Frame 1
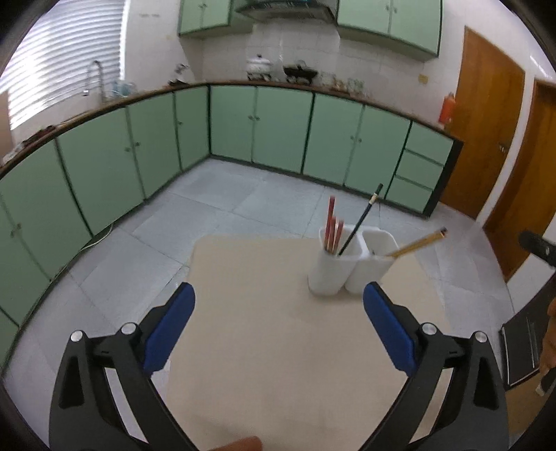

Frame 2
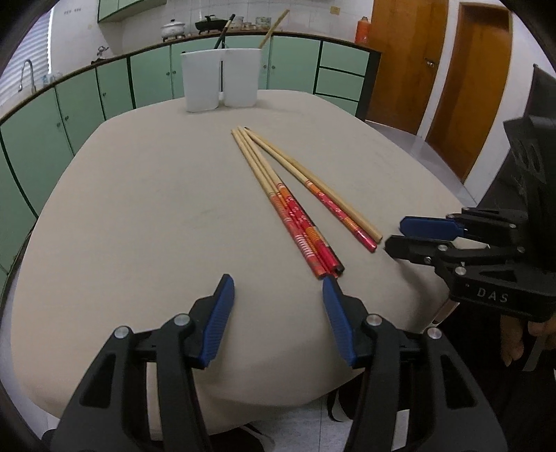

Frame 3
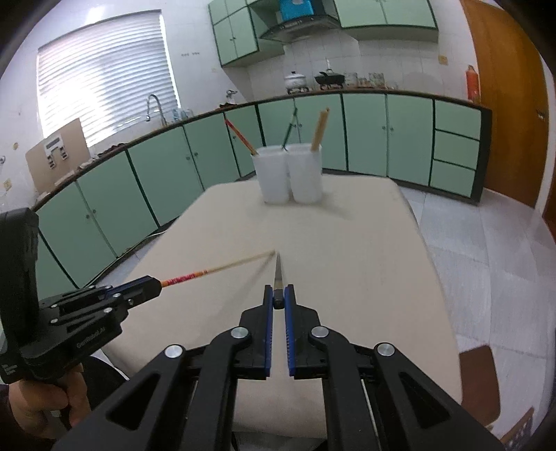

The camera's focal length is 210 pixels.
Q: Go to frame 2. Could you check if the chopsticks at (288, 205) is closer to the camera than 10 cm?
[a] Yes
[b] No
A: b
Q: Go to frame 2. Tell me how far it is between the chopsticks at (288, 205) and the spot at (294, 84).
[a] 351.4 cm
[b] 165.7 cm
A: b
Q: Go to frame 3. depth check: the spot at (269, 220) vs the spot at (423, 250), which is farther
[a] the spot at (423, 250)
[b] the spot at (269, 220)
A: b
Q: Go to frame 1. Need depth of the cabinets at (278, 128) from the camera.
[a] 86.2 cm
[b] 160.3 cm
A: b
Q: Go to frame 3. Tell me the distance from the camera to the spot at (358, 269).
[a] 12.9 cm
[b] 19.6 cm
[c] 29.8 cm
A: c
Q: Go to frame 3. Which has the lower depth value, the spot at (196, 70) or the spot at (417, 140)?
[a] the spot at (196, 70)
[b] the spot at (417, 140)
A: b
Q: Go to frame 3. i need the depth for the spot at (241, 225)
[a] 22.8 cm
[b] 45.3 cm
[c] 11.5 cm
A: b
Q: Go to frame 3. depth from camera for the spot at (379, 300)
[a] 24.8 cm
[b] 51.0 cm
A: a
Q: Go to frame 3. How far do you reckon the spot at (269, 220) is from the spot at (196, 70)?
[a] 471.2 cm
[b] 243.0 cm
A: b
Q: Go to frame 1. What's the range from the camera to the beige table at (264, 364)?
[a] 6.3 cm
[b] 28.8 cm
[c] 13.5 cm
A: b
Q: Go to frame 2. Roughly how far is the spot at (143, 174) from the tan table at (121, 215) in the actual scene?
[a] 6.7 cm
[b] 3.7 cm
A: a
